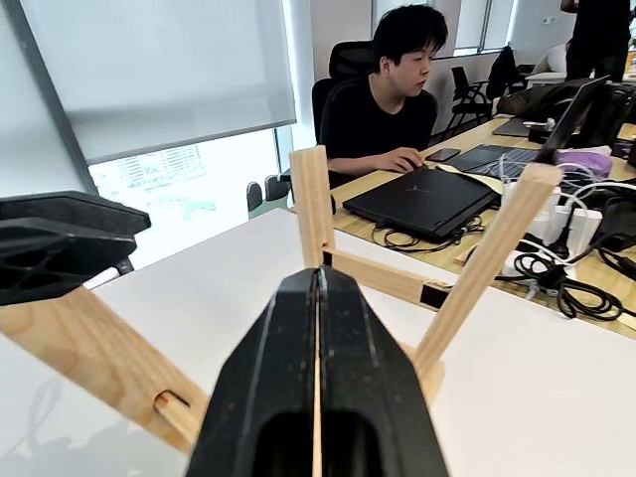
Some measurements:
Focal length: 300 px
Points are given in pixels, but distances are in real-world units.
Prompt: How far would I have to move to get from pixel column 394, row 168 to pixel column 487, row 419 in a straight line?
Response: about 69.2cm

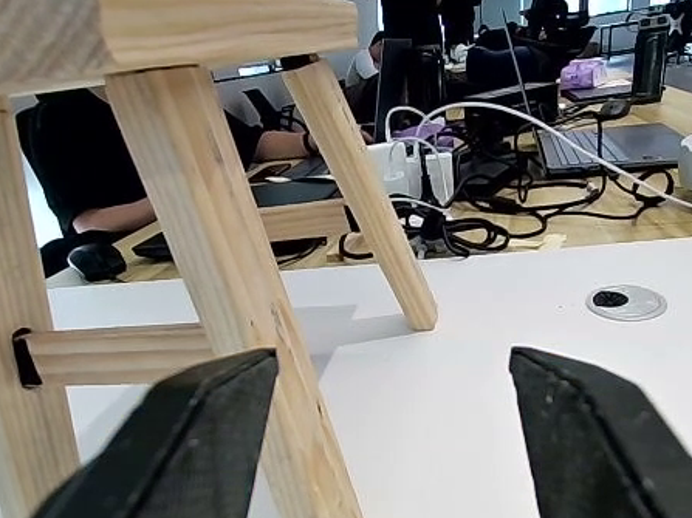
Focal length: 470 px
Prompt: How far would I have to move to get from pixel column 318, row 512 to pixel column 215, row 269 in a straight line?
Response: about 10.5cm

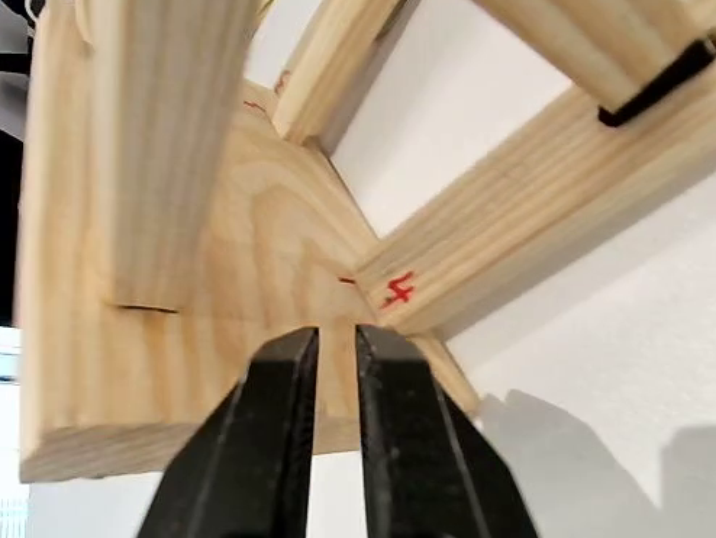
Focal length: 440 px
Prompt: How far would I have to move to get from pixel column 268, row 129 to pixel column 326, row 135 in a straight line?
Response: about 3.8cm

